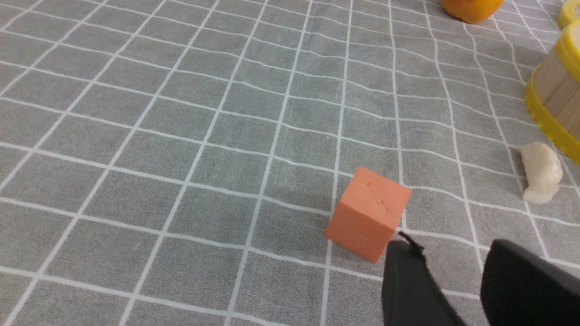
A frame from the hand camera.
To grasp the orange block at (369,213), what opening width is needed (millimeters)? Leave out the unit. 34
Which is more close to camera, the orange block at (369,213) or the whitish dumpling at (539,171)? orange block
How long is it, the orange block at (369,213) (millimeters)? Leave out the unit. 48
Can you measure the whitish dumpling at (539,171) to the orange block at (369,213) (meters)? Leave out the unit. 0.167
